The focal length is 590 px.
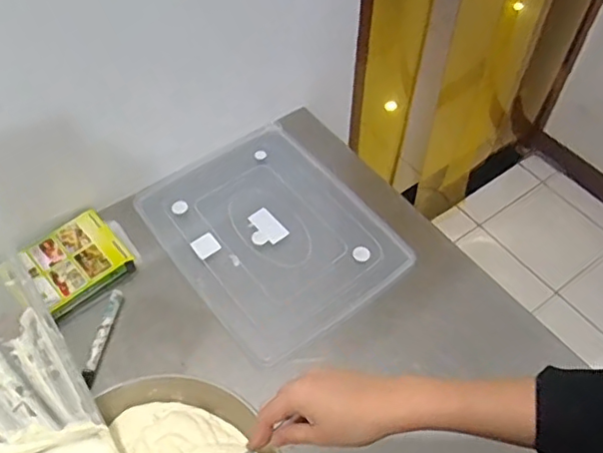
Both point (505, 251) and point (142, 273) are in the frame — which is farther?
point (505, 251)

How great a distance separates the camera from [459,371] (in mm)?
804

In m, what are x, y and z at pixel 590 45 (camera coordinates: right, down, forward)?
(0.747, -0.468, 1.520)

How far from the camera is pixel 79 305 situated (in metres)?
0.82

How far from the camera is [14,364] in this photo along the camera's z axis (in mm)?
487

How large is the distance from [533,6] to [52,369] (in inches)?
60.52

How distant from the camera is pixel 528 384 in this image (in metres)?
0.47

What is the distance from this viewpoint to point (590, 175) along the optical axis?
2104mm

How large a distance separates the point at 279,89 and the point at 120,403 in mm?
553

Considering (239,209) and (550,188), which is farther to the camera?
(550,188)

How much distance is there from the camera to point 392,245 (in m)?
0.88

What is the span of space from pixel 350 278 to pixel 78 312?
1.273 feet

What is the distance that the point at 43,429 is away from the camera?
515 mm

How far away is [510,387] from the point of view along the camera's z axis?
46.6 centimetres

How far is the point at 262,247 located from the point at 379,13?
0.66 metres

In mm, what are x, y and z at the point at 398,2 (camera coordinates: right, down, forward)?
(196, -451, 1183)

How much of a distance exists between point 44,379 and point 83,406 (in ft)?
0.14

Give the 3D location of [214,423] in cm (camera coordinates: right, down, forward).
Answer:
(-9.7, 21.8, 65.1)

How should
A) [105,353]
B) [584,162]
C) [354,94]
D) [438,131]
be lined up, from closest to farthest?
[105,353] < [354,94] < [438,131] < [584,162]

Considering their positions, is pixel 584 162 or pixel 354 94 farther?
pixel 584 162

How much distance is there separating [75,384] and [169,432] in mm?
165

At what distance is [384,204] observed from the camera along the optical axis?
939 millimetres

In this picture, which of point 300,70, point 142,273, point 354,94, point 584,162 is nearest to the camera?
point 142,273
